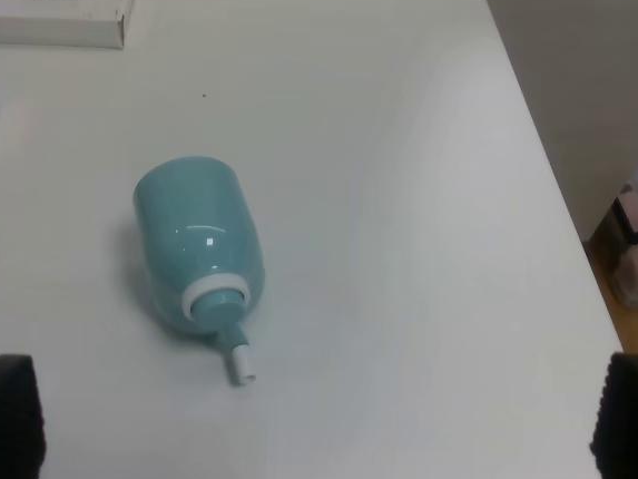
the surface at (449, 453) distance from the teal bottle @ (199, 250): 17.1cm.
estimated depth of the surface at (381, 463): 35.6cm.
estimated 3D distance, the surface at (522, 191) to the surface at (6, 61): 41.5cm.
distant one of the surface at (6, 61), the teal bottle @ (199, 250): The surface at (6, 61).
